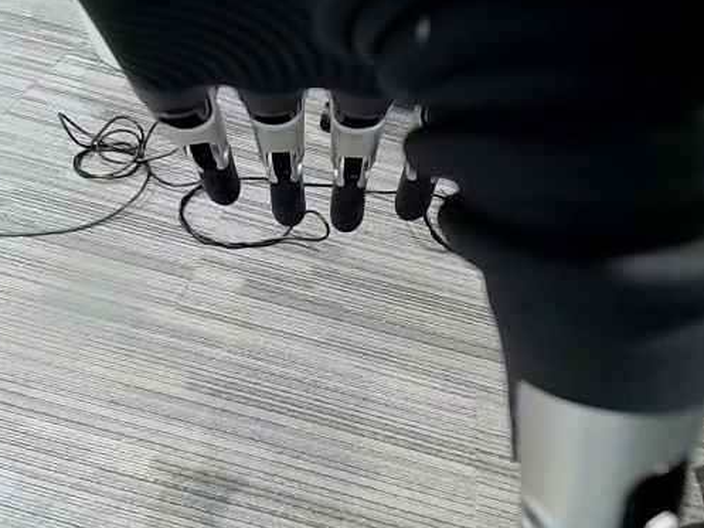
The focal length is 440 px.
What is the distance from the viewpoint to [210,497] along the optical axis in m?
0.480

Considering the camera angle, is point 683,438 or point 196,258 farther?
point 196,258

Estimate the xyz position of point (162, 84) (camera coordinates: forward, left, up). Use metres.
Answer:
(0.082, 0.035, 0.033)

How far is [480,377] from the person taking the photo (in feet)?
2.122

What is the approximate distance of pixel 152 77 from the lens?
3.14 inches

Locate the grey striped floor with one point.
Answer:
[77, 384]

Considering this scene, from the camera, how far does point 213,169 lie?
0.484 feet

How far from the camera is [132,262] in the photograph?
68.0 centimetres

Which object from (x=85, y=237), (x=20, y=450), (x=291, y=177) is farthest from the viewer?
(x=85, y=237)

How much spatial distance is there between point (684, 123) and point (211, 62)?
0.218 feet

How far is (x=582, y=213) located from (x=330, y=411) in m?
0.558

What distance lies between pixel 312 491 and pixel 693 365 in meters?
0.518

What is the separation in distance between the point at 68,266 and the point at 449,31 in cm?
74.9

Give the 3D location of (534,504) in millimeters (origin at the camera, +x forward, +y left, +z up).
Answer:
(91, -37, -49)

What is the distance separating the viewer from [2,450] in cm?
47.1

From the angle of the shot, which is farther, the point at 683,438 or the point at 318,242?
the point at 318,242

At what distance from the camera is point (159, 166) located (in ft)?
2.671

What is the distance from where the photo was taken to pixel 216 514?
0.470 meters
